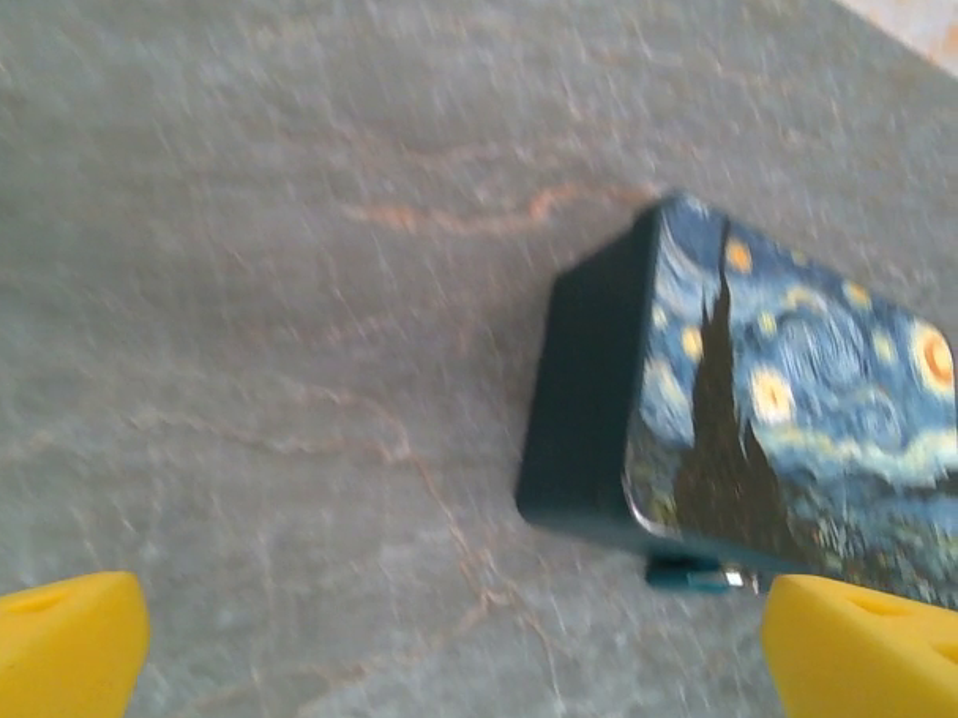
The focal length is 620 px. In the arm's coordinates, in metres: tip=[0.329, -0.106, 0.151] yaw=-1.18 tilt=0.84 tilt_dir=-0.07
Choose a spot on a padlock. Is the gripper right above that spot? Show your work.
Padlock: at (698, 575)
Going straight down, the gripper lands at: (280, 573)
Error right in the image ≈ 0.163 m
Error up in the image ≈ -0.003 m
Image right, in the arm's axes = (cos(yaw), sin(yaw)) = (cos(-1.18), sin(-1.18)) = (0.381, -0.925)
Image up, in the arm's axes = (-sin(yaw), cos(yaw)) = (0.925, 0.381)
Move = error right × image right + error up × image up = 0.163 × (0.381, -0.925) + (-0.003) × (0.925, 0.381) = (0.059, -0.152) m
New position = tip + move = (0.329, -0.106) + (0.059, -0.152) = (0.388, -0.258) m
Length of the move = √(0.059² + (-0.152)²) = 0.163 m
Lined up (within 0.02 m)? 0.163 ≥ 0.02, so no
